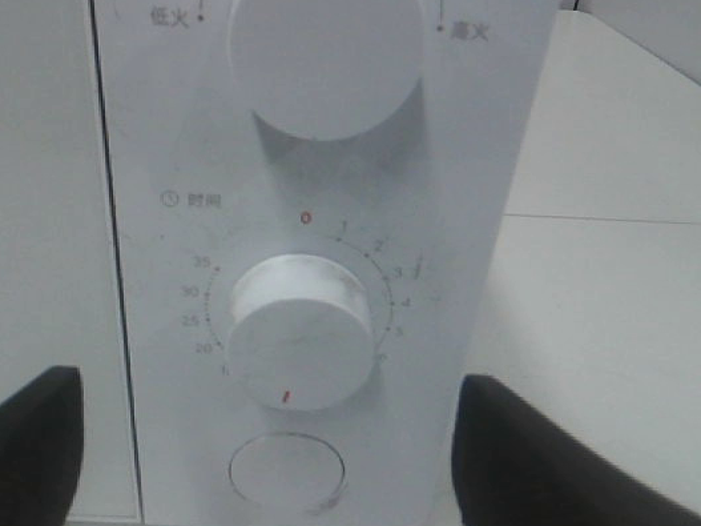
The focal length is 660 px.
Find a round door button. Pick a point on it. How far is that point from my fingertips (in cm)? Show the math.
Where the fingertips would meet: at (276, 418), depth ≈ 12.0 cm
Round door button: at (287, 470), depth ≈ 20.4 cm
Forward = object depth - fingertip depth = 20.4 - 12.0 = 8.4 cm
Right of the fingertips ≈ 0.4 cm
Down from the fingertips ≈ 3.7 cm
Distance = sqrt(forward^2 + right^2 + down^2) = sqrt(8.4^2 + 0.4^2 + 3.7^2) = 9.2 cm
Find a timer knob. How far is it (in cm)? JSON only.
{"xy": [301, 330], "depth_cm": 15.5}
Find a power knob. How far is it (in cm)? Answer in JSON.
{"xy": [329, 36], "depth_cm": 12.2}
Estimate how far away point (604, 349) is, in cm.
33.2
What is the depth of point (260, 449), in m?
0.199
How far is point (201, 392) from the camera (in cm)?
18.8
